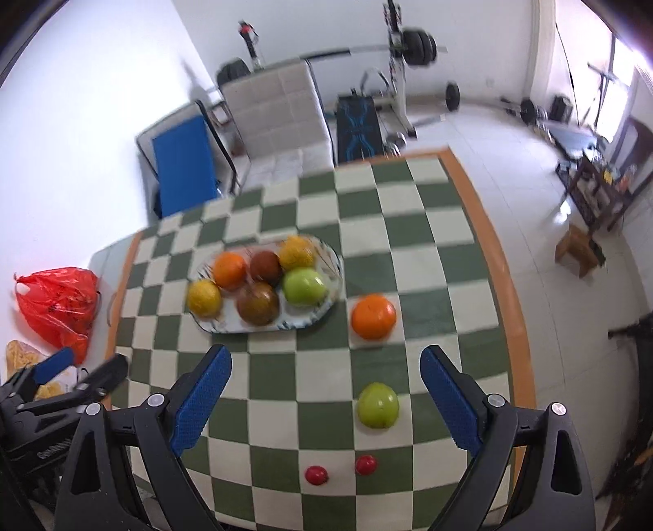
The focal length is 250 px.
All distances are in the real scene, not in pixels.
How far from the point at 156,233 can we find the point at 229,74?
4.427ft

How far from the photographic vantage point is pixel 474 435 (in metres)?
0.058

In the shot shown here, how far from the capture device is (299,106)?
877mm

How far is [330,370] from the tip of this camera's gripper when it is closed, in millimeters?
229

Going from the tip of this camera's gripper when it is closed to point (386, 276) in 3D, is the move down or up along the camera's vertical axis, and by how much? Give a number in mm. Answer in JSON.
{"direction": "up", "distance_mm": 37}

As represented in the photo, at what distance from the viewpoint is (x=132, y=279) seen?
1.686 feet

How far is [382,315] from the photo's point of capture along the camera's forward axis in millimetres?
312

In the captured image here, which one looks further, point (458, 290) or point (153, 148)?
point (153, 148)

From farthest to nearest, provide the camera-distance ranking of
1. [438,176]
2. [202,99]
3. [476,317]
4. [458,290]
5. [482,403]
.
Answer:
[202,99], [438,176], [458,290], [476,317], [482,403]

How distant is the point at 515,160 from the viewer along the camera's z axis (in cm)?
131.7

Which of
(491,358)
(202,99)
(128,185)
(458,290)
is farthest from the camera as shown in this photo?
(202,99)

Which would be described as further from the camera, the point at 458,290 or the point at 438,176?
the point at 438,176

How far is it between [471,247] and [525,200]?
137.5cm

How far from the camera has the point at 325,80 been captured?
1585 millimetres

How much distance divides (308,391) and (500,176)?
1.737m

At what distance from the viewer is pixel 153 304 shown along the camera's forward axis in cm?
46.0

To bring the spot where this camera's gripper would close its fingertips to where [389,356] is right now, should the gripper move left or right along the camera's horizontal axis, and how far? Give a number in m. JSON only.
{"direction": "right", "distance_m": 0.089}

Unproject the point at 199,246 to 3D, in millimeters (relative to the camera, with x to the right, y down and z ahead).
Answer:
(-271, -67, 496)

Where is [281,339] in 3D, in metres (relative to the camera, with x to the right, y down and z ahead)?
(-0.065, 0.095, 0.372)

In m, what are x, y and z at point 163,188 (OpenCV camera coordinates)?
(-0.728, -0.399, 0.918)

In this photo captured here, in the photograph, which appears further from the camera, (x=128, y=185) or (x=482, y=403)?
(x=128, y=185)

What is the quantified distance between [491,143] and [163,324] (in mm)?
2203

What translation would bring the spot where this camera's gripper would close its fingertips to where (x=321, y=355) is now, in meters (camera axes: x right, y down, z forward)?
(-0.005, 0.075, 0.220)

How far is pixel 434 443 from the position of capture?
26.0cm

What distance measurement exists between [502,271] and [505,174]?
1.499 metres

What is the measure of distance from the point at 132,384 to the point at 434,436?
0.573 m

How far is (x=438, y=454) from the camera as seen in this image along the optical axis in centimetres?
25.1
